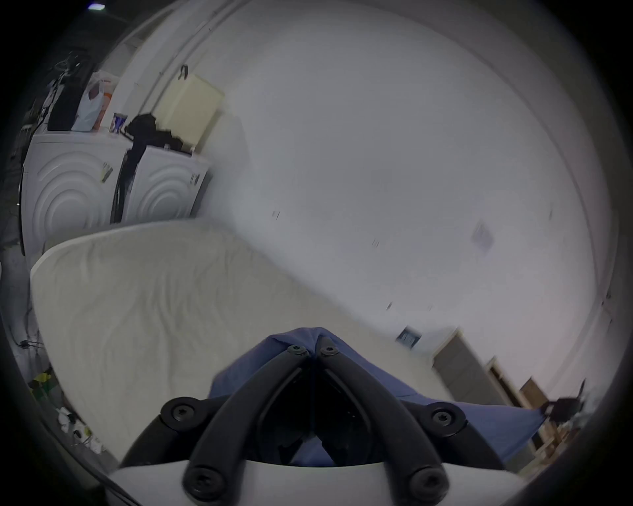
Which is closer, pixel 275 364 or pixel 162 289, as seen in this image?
pixel 275 364

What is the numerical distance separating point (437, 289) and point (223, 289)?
1.31 meters

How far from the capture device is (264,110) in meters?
1.08

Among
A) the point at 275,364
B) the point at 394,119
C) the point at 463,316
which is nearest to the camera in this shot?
the point at 275,364

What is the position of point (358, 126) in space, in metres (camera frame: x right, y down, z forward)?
(0.269, -0.827, 1.011)

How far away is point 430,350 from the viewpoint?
3.915 feet

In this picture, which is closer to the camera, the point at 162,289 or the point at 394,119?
the point at 162,289

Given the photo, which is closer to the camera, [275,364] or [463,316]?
[275,364]

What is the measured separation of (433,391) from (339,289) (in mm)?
911

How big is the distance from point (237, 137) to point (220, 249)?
0.88 meters

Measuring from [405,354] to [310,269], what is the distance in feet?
2.87

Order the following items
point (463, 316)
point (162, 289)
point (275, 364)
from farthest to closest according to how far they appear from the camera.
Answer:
point (463, 316), point (162, 289), point (275, 364)

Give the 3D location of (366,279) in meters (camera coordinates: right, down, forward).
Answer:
(0.327, 0.168, 1.200)

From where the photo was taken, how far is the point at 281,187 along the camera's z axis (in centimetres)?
117.4

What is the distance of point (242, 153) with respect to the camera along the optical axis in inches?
45.93

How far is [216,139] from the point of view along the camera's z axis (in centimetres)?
117.4

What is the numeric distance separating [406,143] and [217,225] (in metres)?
1.35

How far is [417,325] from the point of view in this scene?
1200mm

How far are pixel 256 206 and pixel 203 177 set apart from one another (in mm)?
459

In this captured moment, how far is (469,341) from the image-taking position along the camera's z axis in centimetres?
115.0

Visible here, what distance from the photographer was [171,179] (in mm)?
836

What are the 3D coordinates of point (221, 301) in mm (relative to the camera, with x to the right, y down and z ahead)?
(-351, 176, 624)

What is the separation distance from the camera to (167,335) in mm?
373
